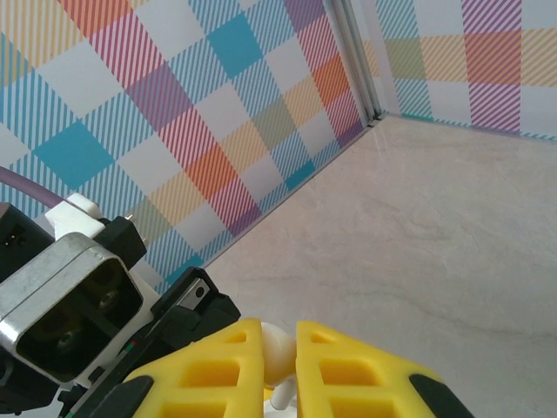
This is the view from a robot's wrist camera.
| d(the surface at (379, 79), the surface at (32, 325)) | 825 mm |
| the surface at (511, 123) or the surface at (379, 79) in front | the surface at (511, 123) |
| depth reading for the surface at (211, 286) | 197 mm |
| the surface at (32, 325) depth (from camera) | 102 mm |
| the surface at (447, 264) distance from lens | 463 mm |
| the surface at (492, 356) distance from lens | 364 mm |
